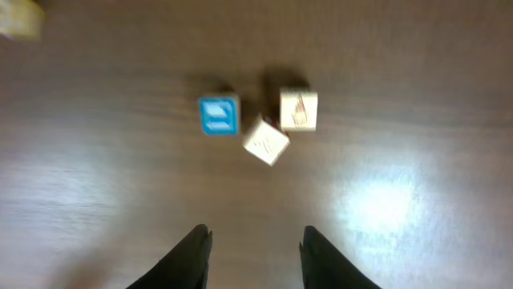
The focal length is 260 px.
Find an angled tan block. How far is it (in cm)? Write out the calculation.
Position in the image: (264, 142)
Endpoints: (250, 130), (281, 153)
Span in the image = √((281 − 250)² + (153 − 130)²) = 39 px
Physical span ≈ 3.5 cm
Distance = focal length × physical span ÷ span in the image = 260 × 3.5 ÷ 39 = 23.3 cm
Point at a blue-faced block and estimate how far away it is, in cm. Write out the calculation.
Position in the image: (218, 116)
Endpoints: (218, 96), (221, 135)
Span in the image = √((221 − 218)² + (135 − 96)²) = 39 px
Physical span ≈ 3.5 cm
Distance = focal length × physical span ÷ span in the image = 260 × 3.5 ÷ 39 = 23.3 cm
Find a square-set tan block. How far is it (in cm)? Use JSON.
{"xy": [298, 110], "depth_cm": 22.5}
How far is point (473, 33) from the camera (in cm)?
22.6
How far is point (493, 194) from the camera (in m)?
0.276
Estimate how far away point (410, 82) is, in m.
0.242
